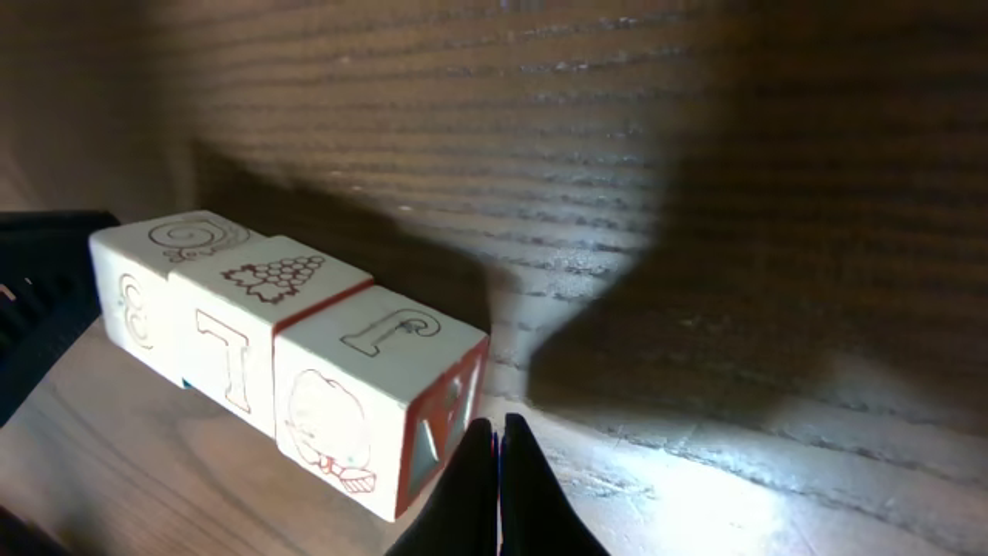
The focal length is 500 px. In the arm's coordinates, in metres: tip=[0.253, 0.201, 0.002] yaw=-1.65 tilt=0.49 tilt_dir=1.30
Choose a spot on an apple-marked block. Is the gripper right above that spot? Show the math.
Apple-marked block: pixel (139, 249)
Spot straight below the gripper: (522, 416)
Gap right in the image ~ -0.081 m
Gap up in the image ~ 0.033 m
Image right, in the arm's axes = (cos(yaw), sin(yaw)) = (cos(-1.65), sin(-1.65)) = (-0.079, -0.997)
Image up, in the arm's axes = (-sin(yaw), cos(yaw)) = (0.997, -0.079)
Move = gap right * image right + gap up * image up = -0.081 * (-0.079, -0.997) + 0.033 * (0.997, -0.079) = (0.039, 0.078) m
New position = tip + move = (0.253, 0.201) + (0.039, 0.078) = (0.292, 0.279) m
Distance to move = sqrt(0.039**2 + 0.078**2) = 0.087 m
Lined up (within 0.02 m)? 0.087 >= 0.02, so no
